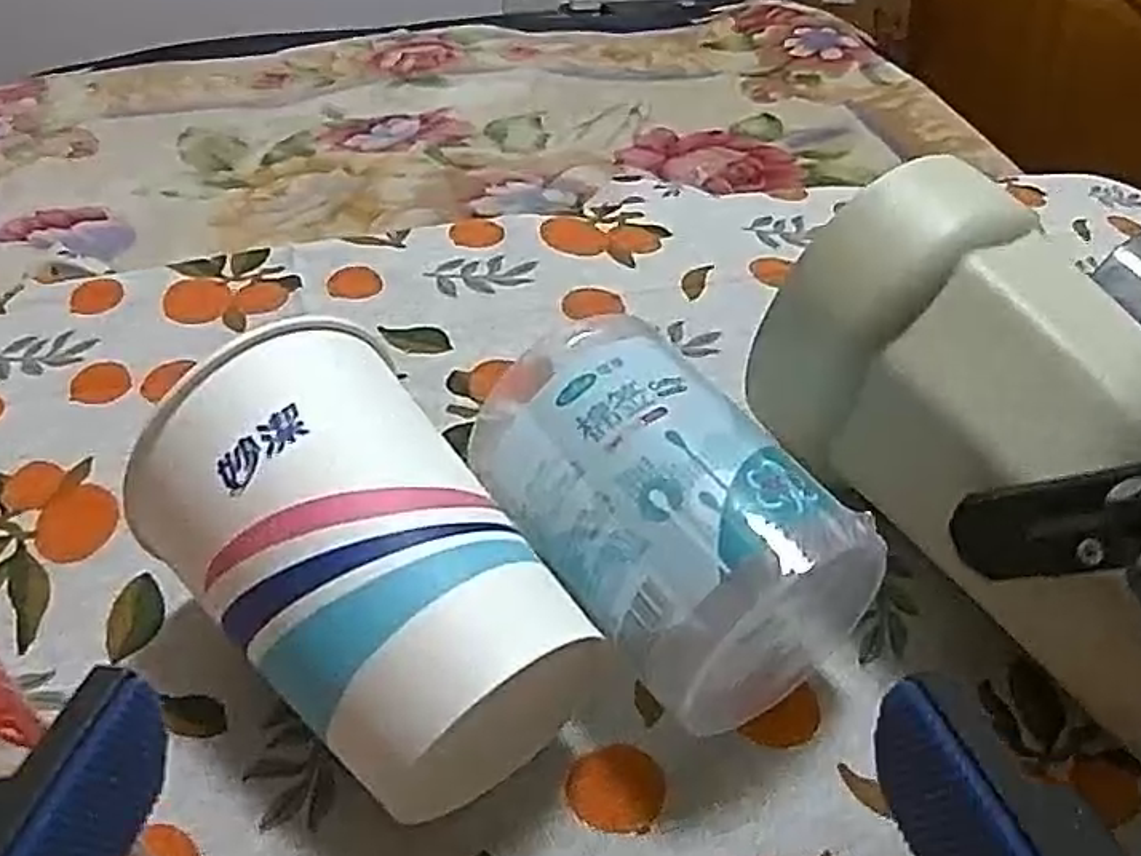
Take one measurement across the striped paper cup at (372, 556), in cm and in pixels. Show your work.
True span ≈ 5.5 cm
Edge pixels: (245, 654), (477, 477)
Span in the image = √((477 - 245)² + (654 - 477)²) = 292 px
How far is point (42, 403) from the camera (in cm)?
27.9
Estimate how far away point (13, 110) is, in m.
1.075
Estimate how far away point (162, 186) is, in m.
0.951
